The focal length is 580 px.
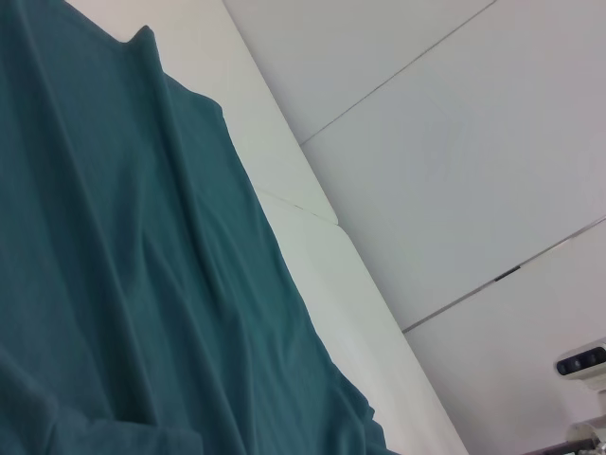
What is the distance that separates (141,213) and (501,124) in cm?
65.8

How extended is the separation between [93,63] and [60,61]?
2.12 inches

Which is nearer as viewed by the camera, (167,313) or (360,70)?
(167,313)

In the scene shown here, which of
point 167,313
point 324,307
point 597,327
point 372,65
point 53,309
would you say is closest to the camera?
point 53,309

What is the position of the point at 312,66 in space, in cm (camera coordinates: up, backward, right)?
(30.6, -107.4, 3.0)

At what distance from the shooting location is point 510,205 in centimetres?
88.4

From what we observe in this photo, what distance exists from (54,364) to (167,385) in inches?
3.01

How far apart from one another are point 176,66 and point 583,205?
598 mm

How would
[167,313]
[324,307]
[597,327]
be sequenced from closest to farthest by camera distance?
[167,313]
[324,307]
[597,327]

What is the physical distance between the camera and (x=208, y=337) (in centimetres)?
41.8

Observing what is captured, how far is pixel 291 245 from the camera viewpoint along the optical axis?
706 mm

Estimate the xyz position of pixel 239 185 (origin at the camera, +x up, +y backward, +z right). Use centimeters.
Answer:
(5.3, -65.7, -6.6)

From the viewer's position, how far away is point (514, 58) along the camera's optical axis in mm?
908

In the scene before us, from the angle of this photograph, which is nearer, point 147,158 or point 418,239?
point 147,158

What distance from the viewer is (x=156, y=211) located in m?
0.464

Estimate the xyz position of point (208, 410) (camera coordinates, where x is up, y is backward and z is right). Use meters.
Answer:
(-0.114, -0.367, -0.056)

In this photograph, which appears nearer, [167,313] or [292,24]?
[167,313]

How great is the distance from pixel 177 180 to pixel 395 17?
65.0cm

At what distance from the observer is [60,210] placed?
36.3cm

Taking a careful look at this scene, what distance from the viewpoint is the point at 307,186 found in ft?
3.065

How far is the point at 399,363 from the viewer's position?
2.649 feet

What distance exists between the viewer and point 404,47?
99.3cm

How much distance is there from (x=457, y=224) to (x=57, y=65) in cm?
64.9
